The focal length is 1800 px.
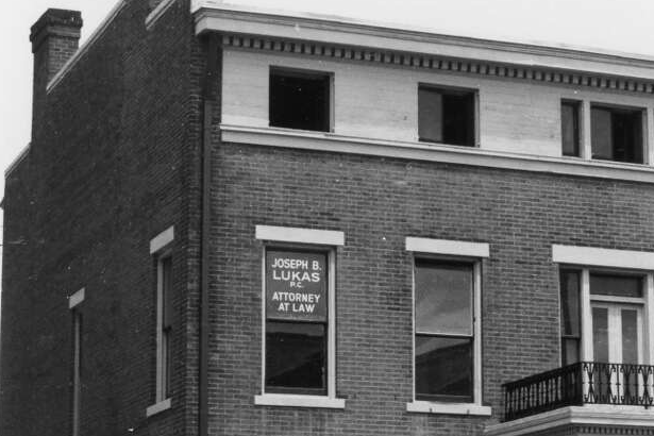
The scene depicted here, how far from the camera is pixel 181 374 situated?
2644 cm

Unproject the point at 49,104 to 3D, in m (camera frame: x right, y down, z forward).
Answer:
(-5.41, -2.20, 35.64)

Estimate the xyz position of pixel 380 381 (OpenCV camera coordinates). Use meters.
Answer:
(0.80, 2.47, 27.21)

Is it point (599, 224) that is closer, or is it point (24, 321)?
point (599, 224)

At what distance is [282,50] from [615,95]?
19.0 ft

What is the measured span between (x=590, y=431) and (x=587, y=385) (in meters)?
0.99

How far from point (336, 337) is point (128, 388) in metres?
3.97

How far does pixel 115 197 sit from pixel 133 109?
163 centimetres

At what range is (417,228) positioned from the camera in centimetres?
2781

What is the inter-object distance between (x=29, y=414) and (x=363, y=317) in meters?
10.5

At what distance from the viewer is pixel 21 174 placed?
3784 cm

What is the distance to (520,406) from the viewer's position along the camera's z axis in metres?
27.5

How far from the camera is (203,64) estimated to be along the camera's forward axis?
88.9 feet

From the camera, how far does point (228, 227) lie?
87.7 feet

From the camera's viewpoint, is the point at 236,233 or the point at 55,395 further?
the point at 55,395

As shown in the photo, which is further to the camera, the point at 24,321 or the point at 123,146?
the point at 24,321

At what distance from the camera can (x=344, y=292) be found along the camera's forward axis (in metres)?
27.2

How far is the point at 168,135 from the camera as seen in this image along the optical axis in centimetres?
2794

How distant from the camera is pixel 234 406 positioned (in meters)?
26.3

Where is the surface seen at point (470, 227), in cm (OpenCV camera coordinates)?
(224, 14, 2811)

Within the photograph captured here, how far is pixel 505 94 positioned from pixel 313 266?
14.1 ft
